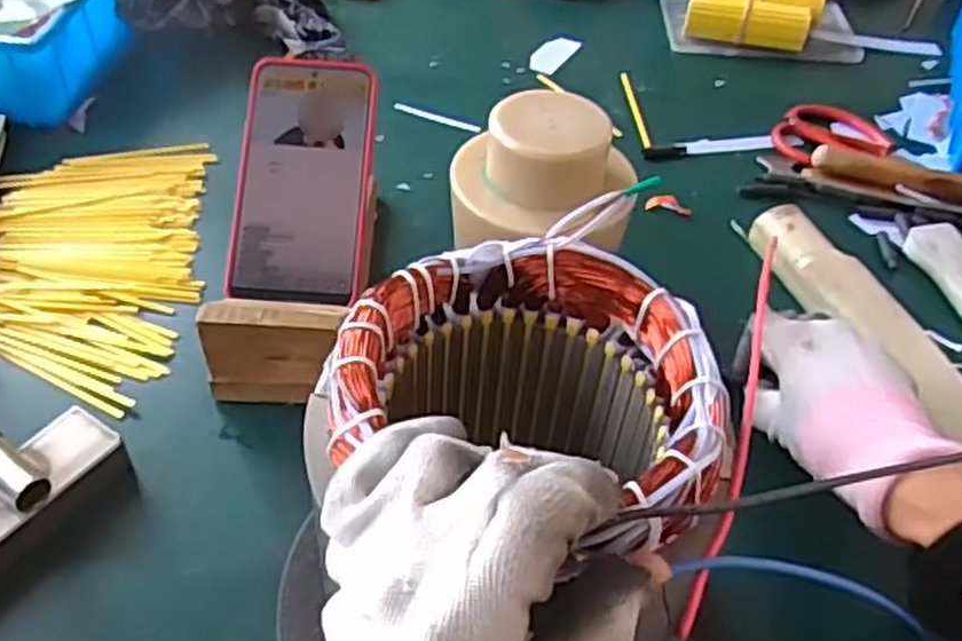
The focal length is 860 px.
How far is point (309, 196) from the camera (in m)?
0.540
